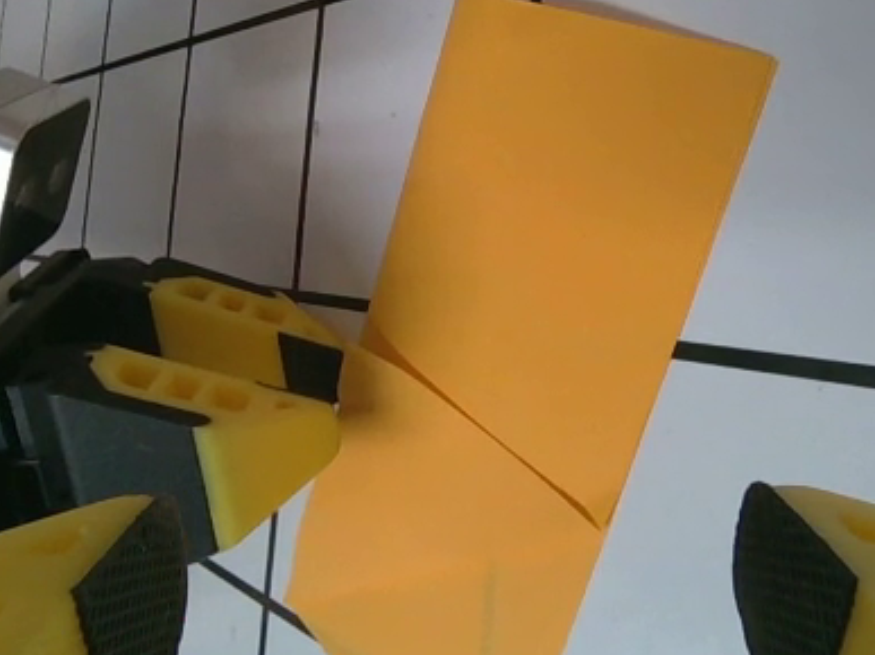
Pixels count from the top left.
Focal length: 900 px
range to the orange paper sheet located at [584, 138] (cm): 21
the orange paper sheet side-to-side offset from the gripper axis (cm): right: 3
